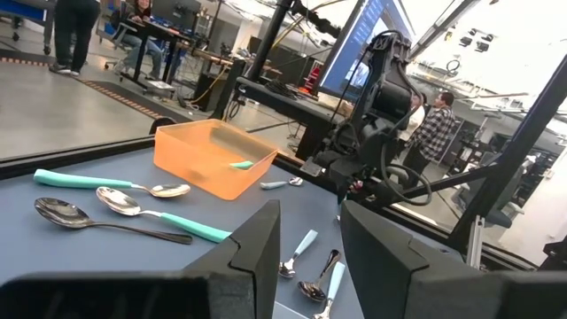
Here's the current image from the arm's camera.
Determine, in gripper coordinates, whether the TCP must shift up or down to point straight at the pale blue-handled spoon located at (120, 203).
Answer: down
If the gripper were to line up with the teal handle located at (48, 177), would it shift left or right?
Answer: left
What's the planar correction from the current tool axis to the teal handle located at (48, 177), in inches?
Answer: 12.2 left, 3.3 down
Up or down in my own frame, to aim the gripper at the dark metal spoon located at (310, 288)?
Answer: down
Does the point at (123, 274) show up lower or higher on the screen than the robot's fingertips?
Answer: lower
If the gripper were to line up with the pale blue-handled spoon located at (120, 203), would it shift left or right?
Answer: left
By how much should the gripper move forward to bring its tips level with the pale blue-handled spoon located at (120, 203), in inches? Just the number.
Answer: 9.0
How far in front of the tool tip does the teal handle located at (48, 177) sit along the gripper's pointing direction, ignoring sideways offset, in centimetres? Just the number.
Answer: 23.2
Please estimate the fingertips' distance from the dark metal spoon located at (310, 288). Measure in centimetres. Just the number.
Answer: 28.7
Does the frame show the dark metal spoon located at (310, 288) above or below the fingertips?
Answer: below
